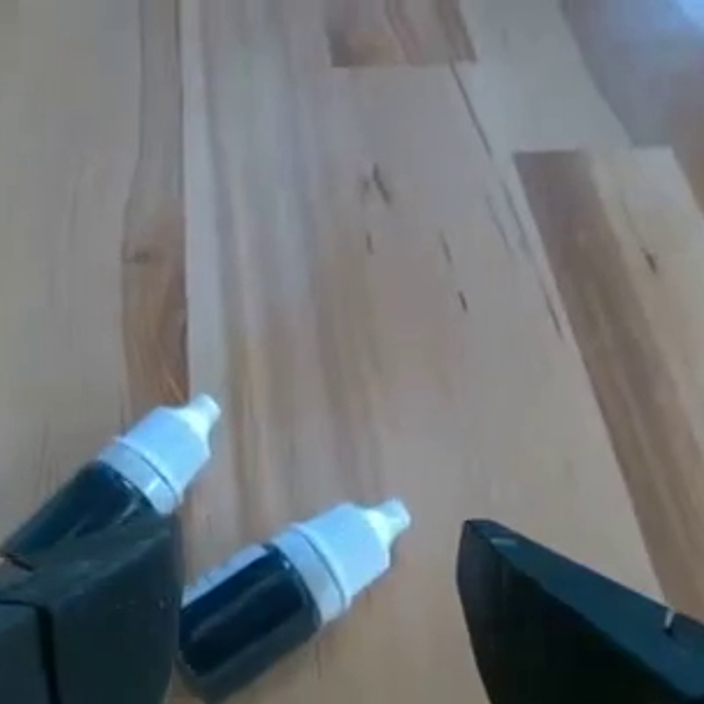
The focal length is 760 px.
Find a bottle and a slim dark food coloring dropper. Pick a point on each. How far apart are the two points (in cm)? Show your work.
Bottle: pixel (279, 591), depth ≈ 12.6 cm
Slim dark food coloring dropper: pixel (131, 484), depth ≈ 13.6 cm
Gap in the image plane ≈ 3.1 cm
Depth gap = 13.6 − 12.6 = 1.0 cm
Distance = √(gap in the image plane² + depth gap²) = √(3.1² + 1.0²) = 3.3 cm
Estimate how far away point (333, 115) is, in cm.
21.2
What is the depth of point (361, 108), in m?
0.213
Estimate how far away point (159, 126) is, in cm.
20.9
